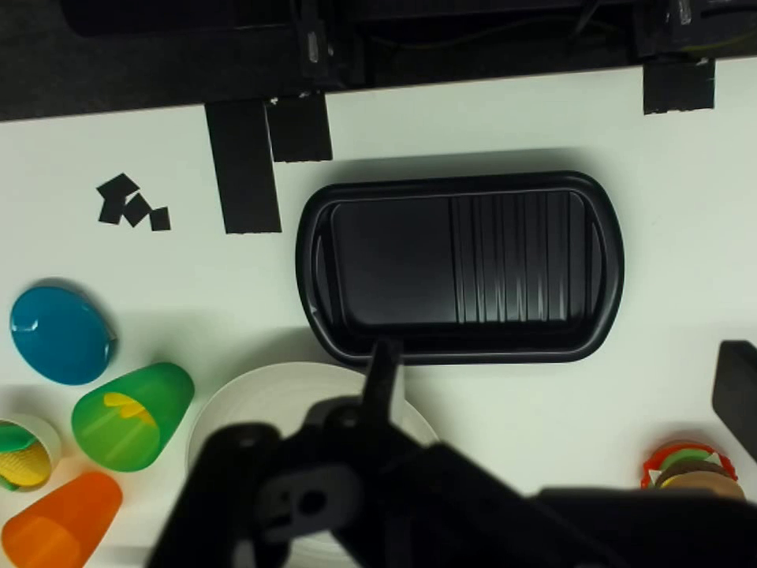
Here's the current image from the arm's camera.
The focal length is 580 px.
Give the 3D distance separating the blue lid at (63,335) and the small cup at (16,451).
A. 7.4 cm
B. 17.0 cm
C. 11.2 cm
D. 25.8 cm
C
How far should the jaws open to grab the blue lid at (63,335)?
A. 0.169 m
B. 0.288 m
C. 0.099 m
C
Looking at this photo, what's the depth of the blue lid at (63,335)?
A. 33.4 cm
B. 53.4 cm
B
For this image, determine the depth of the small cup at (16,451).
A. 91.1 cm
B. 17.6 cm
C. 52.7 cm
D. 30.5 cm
C
